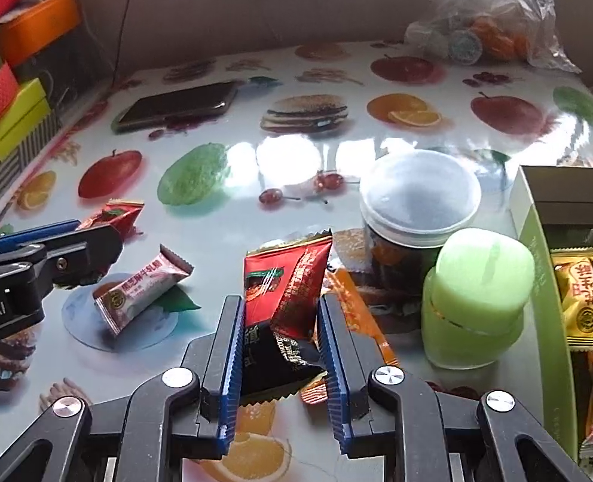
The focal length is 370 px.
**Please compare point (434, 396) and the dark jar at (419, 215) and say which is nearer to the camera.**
point (434, 396)

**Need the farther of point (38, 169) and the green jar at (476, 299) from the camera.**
point (38, 169)

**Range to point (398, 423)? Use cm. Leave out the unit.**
6.5

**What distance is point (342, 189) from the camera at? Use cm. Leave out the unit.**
29.0

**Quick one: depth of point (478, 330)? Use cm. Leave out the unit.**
14.6

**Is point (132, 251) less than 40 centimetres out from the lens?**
Yes

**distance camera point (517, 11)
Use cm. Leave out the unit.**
31.5

